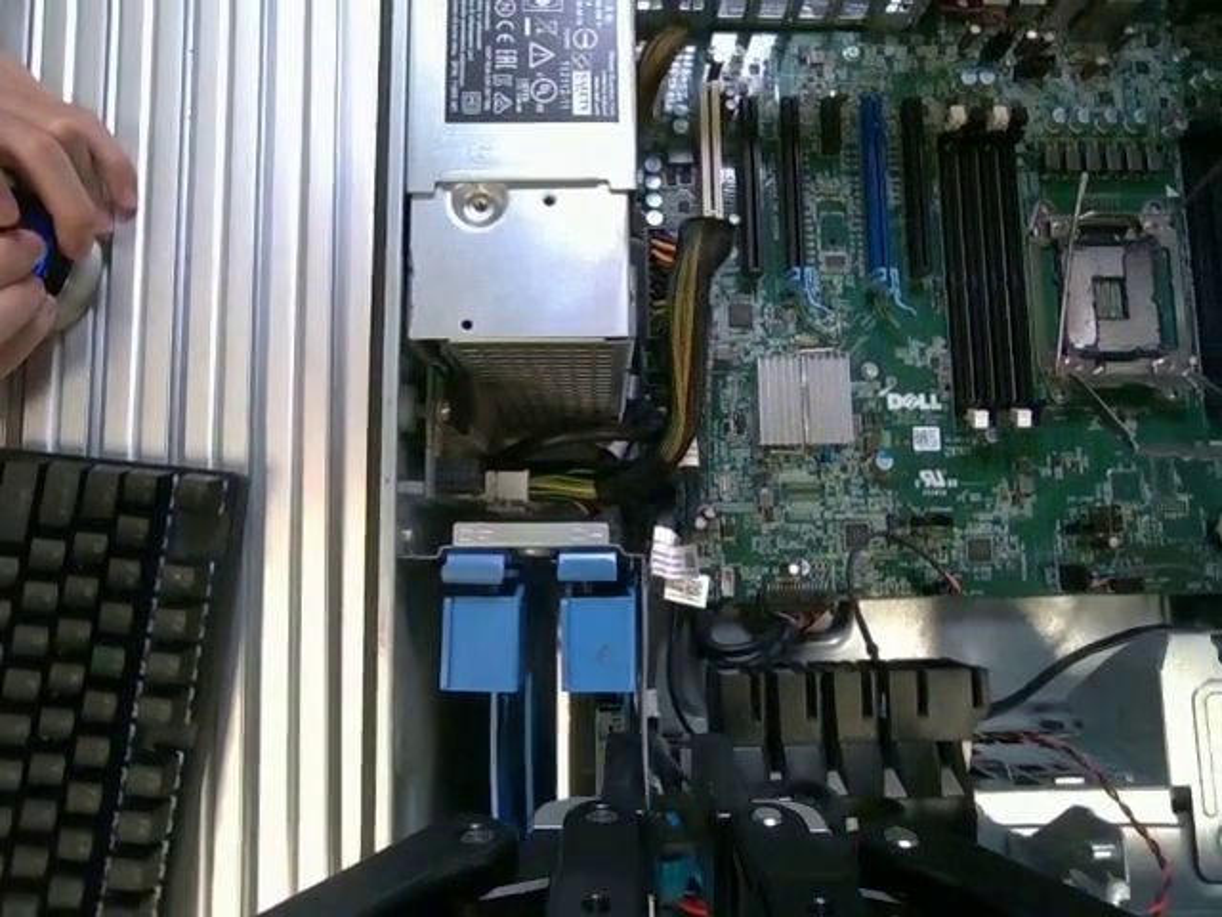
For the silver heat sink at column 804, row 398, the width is 4 cm.
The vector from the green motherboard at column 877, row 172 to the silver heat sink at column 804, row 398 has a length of 12 cm.
